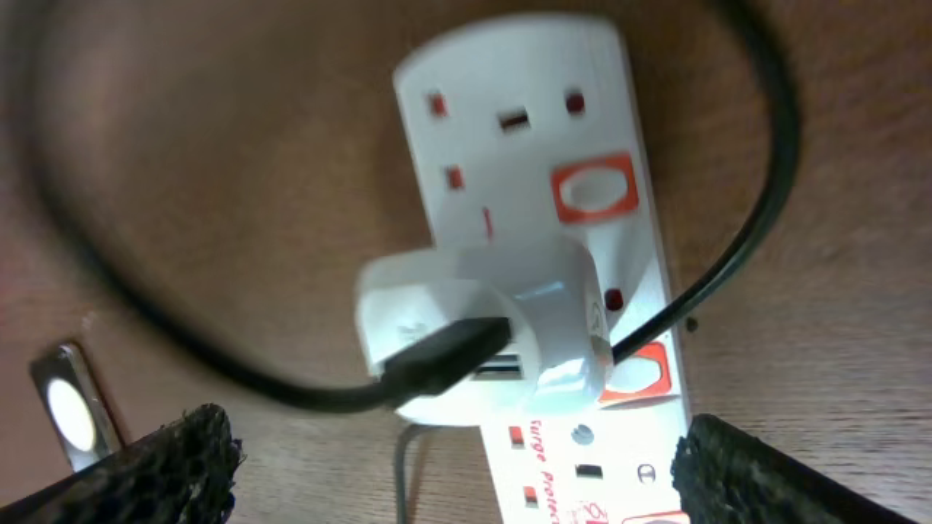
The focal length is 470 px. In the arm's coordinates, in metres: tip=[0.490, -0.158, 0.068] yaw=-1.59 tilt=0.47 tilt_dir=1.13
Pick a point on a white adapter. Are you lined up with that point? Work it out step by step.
White adapter: at (526, 281)
Where the gripper would land: (499, 385)
Gap right in the image ≈ 0.005 m
Gap up in the image ≈ 0.025 m
Image right, in the arm's axes = (cos(yaw), sin(yaw)) = (cos(-1.59), sin(-1.59)) = (-0.019, -1.000)
Image up, in the arm's axes = (-sin(yaw), cos(yaw)) = (1.000, -0.019)
Move = gap right × image right + gap up × image up = 0.005 × (-0.019, -1.000) + 0.025 × (1.000, -0.019) = (0.025, -0.005) m
New position = tip + move = (0.490, -0.158) + (0.025, -0.005) = (0.515, -0.163) m
Distance to move = √(0.025² + (-0.005)²) = 0.025 m
Lined up (within 0.02 m)? 0.025 ≥ 0.02, so no
